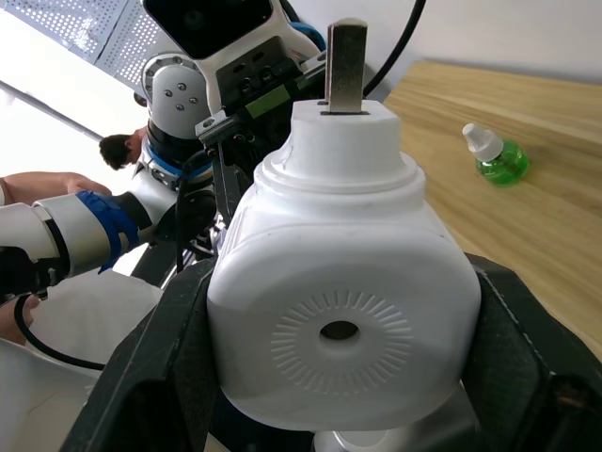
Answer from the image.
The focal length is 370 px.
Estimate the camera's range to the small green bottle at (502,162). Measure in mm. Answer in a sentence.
Relative to the camera, the small green bottle at (502,162) sits at a depth of 381 mm.
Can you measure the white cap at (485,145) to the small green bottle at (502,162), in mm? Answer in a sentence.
Measured point to point, the white cap at (485,145) and the small green bottle at (502,162) are 31 mm apart.
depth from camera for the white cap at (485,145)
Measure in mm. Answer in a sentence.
The white cap at (485,145) is at a depth of 369 mm.
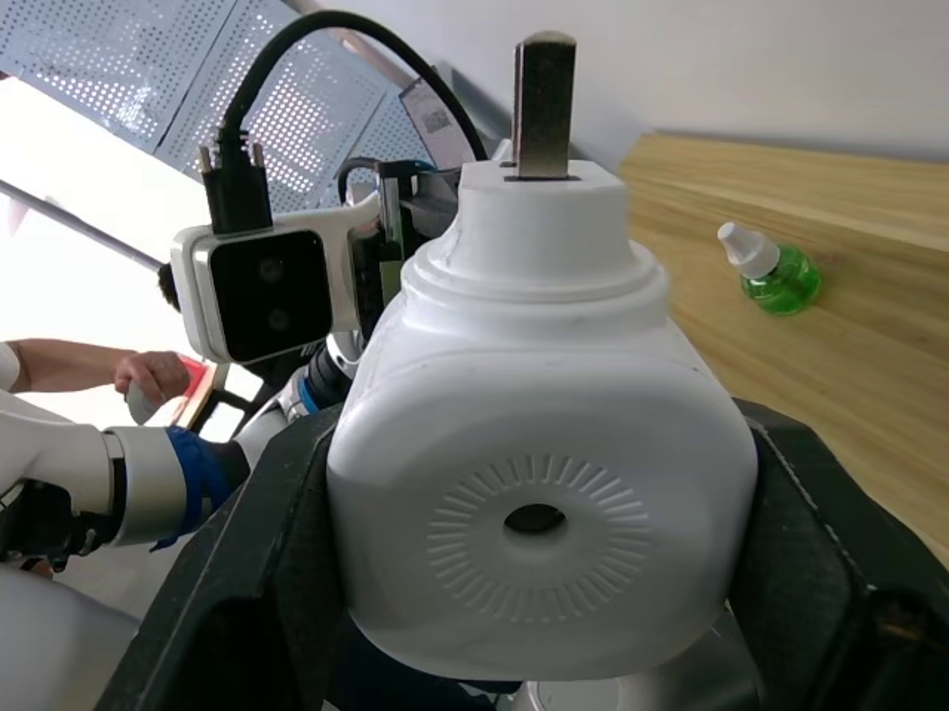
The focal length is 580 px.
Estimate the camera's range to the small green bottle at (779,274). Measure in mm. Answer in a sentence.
Relative to the camera, the small green bottle at (779,274) sits at a depth of 394 mm.
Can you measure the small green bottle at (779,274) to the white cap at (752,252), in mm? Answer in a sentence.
Measured point to point, the small green bottle at (779,274) and the white cap at (752,252) are 30 mm apart.
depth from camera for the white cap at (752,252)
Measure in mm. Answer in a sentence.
The white cap at (752,252) is at a depth of 383 mm.
